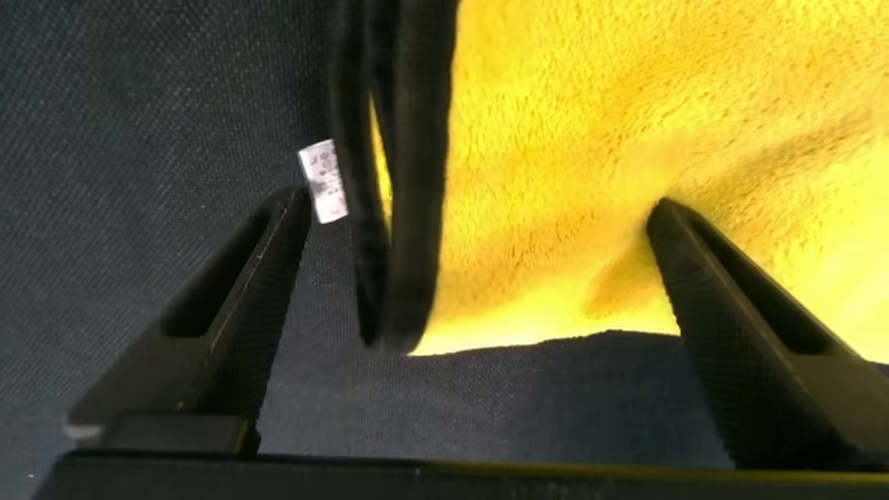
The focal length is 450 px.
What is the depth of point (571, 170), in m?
0.118
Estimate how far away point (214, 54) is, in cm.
11.3
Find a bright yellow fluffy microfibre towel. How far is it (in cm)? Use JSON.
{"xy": [634, 102], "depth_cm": 11.0}
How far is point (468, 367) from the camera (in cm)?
16.6
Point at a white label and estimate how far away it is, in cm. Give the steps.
Pixel: (320, 154)
Edges: (314, 145), (337, 219)
Size in the image = √((337 − 314)² + (219 − 145)²) = 77 px
Physical size ≈ 2.3 cm
Distance from the camera = focal length × physical size ÷ size in the image = 450 × 2.3 ÷ 77 = 13.4 cm
